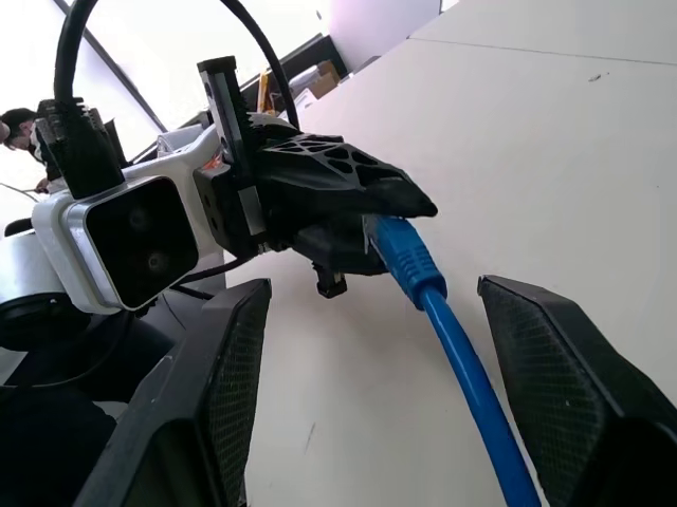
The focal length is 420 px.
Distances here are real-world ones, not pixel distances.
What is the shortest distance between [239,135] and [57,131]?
0.061 metres

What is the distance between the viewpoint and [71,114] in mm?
142

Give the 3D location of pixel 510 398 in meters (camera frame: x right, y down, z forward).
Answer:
(0.036, 0.030, 0.084)

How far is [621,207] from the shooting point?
22.5 centimetres

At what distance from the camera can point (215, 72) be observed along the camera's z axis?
0.496ft

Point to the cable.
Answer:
(467, 369)

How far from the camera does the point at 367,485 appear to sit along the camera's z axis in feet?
0.627

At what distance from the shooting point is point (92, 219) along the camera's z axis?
0.461 ft

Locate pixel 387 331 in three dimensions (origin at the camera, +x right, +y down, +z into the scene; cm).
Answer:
(3.2, 4.6, 24.9)

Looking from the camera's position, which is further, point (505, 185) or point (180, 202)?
point (505, 185)

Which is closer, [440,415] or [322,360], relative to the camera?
[440,415]

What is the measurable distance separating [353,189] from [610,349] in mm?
79

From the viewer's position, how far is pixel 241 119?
159mm

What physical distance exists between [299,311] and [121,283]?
16.3 centimetres

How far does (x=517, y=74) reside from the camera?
389mm

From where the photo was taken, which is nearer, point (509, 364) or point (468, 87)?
point (509, 364)

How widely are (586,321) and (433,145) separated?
1.073ft

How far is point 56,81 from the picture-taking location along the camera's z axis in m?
0.139
